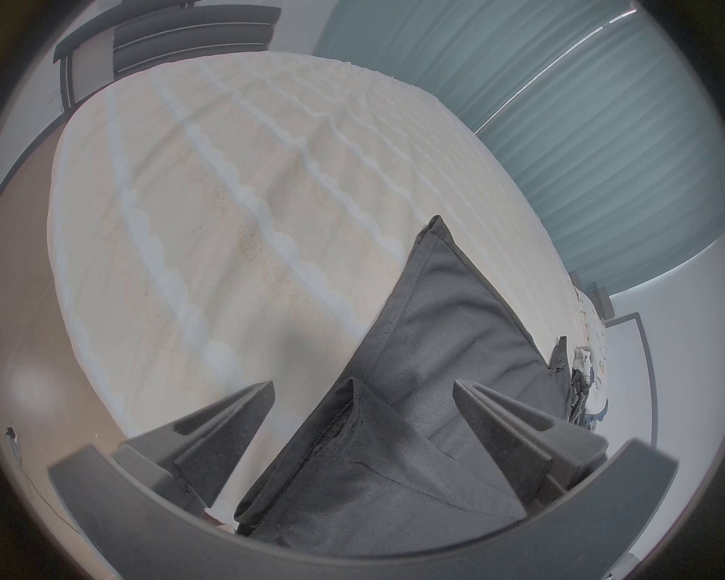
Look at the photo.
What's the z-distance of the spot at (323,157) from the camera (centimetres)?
Roughly 17.6 centimetres from the viewpoint.

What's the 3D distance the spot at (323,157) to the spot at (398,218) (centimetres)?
About 10.2 centimetres.

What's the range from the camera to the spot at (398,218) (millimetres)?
Roughly 198 millimetres.

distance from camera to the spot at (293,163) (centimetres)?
It's about 15.5 centimetres away.

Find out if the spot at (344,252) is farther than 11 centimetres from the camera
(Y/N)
Y

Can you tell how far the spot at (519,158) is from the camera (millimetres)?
Roughly 957 millimetres from the viewpoint.

